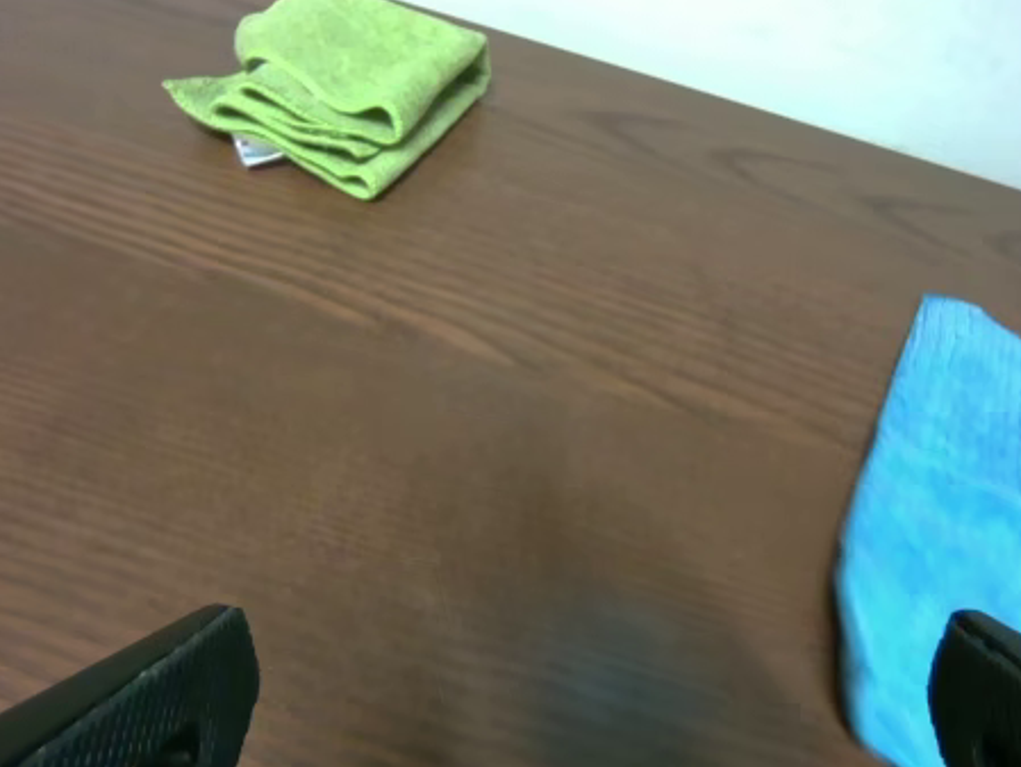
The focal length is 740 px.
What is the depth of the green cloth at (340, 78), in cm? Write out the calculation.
Physical size ≈ 12.4 cm
Edge pixels: (237, 30), (447, 128)
Size in the image = √((447 − 237)² + (128 − 30)²) = 232 px
Distance = focal length × physical size ÷ size in the image = 740 × 12.4 ÷ 232 = 39.6 cm
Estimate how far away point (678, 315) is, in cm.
37.0
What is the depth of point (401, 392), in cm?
29.4
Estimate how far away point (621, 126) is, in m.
0.498
